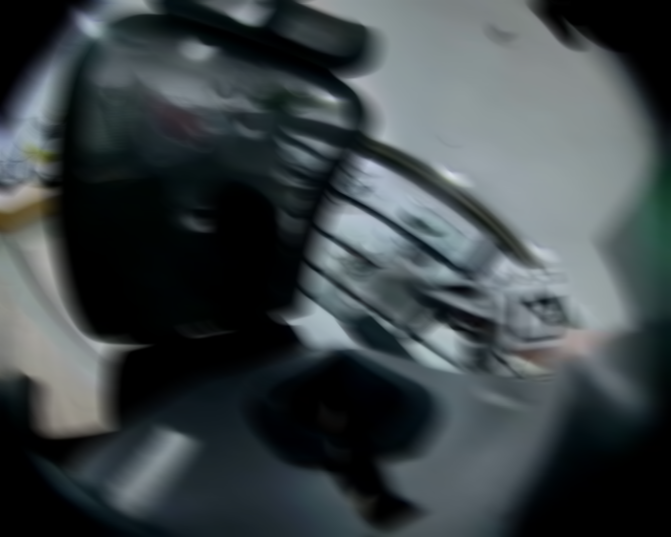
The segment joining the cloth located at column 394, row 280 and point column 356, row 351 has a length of 17.4cm.
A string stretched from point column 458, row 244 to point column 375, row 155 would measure 617.8cm.
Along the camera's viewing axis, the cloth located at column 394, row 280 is 24.7cm out.
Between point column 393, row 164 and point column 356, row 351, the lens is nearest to point column 356, row 351.
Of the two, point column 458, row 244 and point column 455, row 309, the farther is point column 458, row 244.
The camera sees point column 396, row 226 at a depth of 54.9cm.
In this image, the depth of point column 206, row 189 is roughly 16.1cm.
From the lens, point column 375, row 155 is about 48.2cm away.
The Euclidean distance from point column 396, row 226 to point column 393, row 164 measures 22.0cm.
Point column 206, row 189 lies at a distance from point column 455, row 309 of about 35.7cm.
